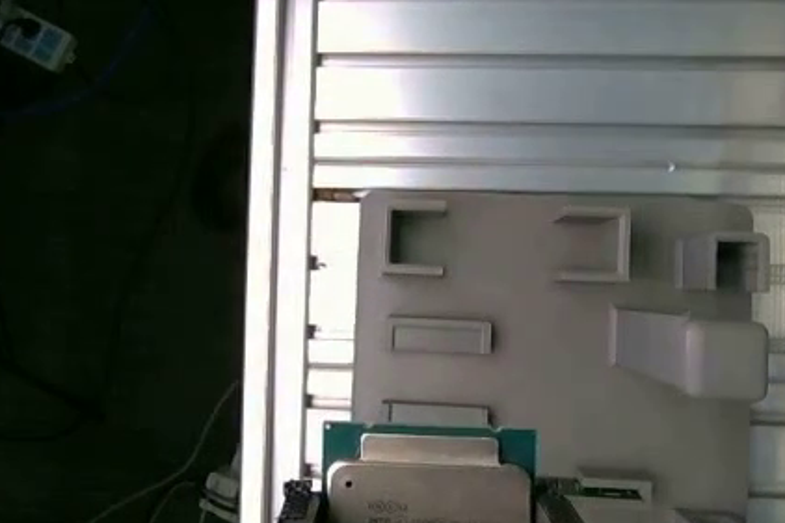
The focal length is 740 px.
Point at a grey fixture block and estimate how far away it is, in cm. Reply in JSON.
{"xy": [717, 360], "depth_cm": 26.9}
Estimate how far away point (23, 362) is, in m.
1.290
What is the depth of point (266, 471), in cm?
42.6
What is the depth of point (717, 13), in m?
0.416
